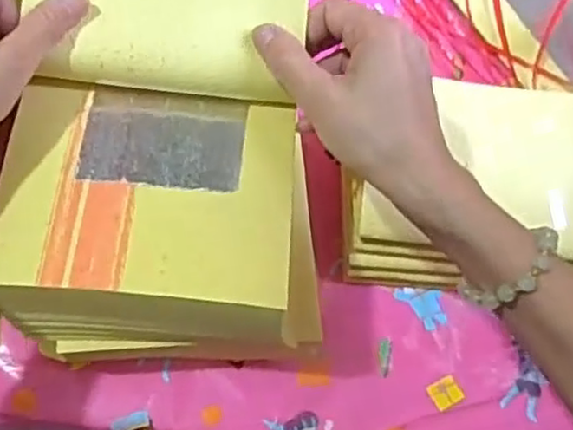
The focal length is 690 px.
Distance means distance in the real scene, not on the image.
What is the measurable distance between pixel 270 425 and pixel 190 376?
63 mm

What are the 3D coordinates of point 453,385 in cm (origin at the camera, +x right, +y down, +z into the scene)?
(11.2, 11.5, 49.5)

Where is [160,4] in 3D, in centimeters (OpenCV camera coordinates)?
(-7.3, -12.1, 38.6)

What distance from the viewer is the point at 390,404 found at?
48.4cm

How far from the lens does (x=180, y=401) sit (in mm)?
472

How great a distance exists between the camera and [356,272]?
1.617 ft

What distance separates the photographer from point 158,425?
18.21 inches

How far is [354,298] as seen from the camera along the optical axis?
51.5 centimetres

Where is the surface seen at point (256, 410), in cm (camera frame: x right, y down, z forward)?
(-2.2, 13.1, 47.8)

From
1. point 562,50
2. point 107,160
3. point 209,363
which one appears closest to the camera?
point 107,160

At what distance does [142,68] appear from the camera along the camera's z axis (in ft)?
1.25

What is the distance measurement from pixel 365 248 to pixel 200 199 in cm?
14.8

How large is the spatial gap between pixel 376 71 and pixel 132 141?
0.461 ft

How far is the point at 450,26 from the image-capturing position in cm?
60.3

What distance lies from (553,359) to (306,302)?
0.490 ft

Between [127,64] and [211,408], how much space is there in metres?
0.24

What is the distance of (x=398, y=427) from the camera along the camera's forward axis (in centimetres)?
47.9

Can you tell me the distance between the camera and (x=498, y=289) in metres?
0.34

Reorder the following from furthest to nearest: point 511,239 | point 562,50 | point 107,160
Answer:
point 562,50 → point 107,160 → point 511,239

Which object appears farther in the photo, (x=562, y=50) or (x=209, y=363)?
(x=562, y=50)

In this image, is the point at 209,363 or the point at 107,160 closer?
the point at 107,160

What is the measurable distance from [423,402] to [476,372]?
4.4 centimetres
